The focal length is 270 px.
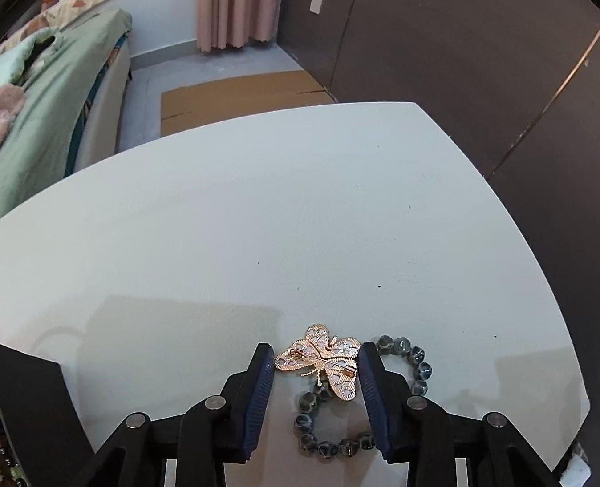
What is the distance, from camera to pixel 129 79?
41.45 inches

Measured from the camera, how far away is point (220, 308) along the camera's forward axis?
129 mm

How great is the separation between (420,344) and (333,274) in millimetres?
62

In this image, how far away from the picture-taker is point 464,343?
0.132 m

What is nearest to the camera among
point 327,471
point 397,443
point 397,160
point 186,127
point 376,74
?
point 397,443

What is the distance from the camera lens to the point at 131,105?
0.933 m

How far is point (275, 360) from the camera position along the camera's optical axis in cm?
11.8

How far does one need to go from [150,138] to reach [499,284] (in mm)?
1028

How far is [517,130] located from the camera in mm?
397

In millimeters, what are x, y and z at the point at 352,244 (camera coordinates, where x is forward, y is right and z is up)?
(156, 30, 0)

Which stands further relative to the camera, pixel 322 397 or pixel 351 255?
pixel 351 255

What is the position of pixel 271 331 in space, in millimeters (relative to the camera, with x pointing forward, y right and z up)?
(127, -14, -42)

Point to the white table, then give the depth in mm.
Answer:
(267, 220), 157 mm

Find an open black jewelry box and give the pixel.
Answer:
[5,424]

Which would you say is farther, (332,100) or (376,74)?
(332,100)

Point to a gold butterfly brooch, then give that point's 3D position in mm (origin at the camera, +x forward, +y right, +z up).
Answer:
[322,363], at (119, 10, -55)

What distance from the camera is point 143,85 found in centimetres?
102.3

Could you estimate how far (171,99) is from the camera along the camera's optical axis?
950 millimetres

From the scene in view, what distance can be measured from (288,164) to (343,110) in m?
0.092

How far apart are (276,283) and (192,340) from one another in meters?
0.052
